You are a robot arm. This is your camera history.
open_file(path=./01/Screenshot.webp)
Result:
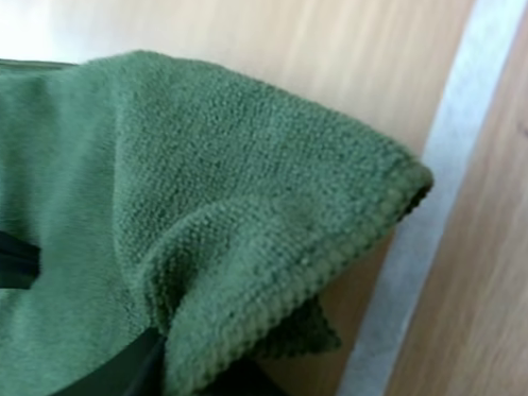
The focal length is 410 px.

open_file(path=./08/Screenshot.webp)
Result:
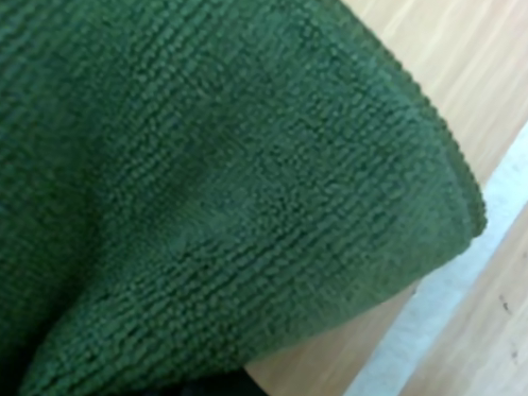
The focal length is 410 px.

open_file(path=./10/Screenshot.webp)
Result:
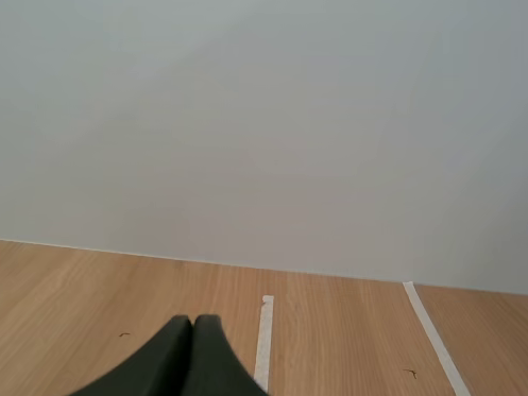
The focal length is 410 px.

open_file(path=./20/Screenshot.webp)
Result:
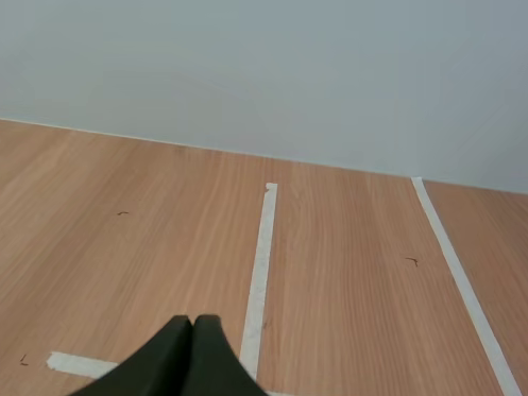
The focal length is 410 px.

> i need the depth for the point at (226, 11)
0.402 m
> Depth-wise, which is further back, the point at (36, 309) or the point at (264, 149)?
The point at (264, 149)
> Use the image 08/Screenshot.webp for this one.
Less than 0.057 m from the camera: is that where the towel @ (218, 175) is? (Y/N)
N
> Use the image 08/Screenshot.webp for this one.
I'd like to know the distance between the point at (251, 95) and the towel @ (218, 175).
0.016 m
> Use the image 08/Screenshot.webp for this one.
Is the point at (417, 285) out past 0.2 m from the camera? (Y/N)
N
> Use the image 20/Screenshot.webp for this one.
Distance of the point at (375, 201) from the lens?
0.431 m
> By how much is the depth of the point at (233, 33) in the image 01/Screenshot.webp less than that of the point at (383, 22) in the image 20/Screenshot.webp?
0.213 m
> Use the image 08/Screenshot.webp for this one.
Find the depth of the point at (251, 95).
0.079 m
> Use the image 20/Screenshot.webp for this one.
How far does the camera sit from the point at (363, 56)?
0.415 m
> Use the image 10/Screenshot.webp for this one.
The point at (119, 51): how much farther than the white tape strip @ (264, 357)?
0.060 m
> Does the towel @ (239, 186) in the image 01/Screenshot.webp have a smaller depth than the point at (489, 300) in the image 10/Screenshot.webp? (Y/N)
Y
